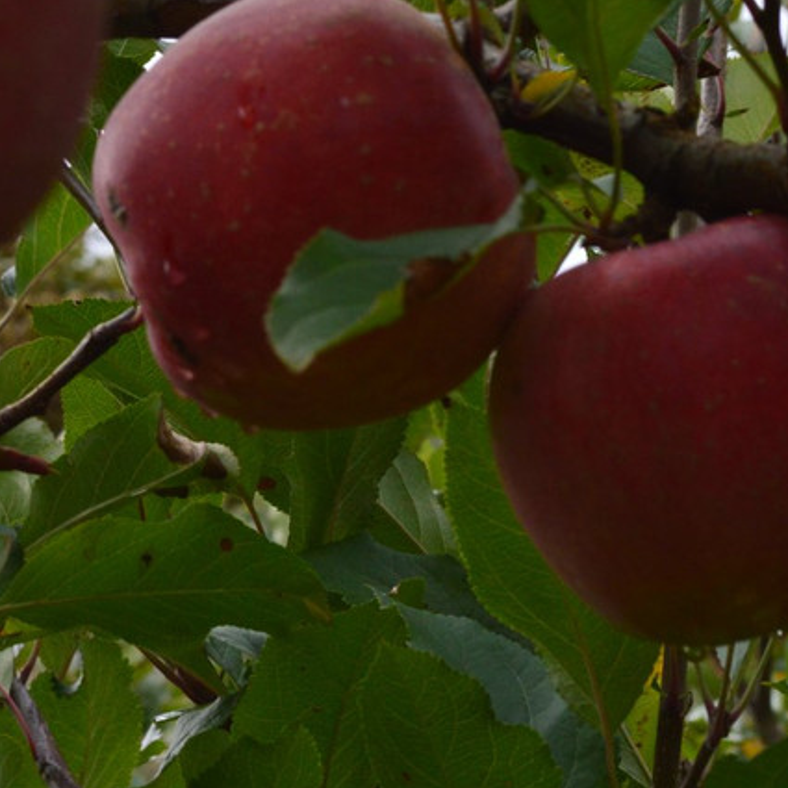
The image puts the point at <275, 82> at a depth of 0.448 metres.
The distance between the lens and the green leaf at pixel <534, 579> is 0.560 metres.
A string stretched from the tree branch at pixel <45, 388> to the green leaf at pixel <534, 579> would measure 0.104 metres.
